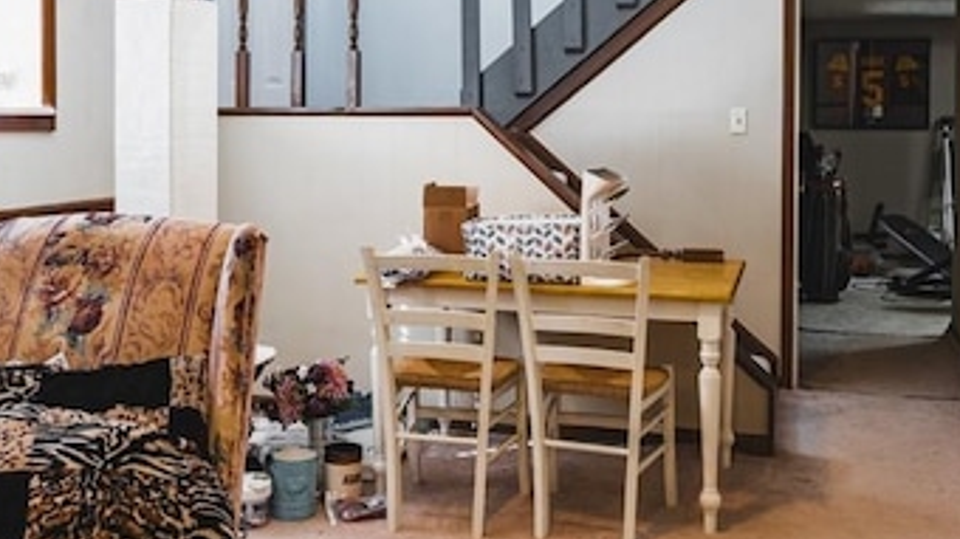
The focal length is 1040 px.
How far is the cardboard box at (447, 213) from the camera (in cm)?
381.8
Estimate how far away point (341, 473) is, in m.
3.400
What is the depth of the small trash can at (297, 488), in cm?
334.6
